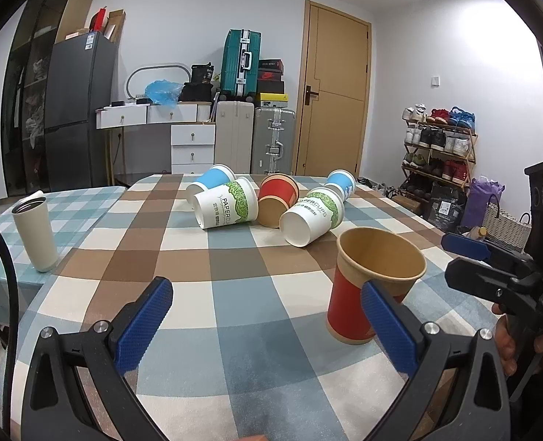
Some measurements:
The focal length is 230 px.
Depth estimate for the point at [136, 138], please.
Depth: 2.14 m.
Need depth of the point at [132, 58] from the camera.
Approximately 1.76 m.
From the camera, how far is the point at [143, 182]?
I'd say 0.59 m.
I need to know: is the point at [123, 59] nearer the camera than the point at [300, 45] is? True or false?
true
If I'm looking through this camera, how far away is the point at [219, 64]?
Its depth is about 2.09 m.
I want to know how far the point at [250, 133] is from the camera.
Roughly 1.93 m.
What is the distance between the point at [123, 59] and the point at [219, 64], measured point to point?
My estimate is 1.23 m.
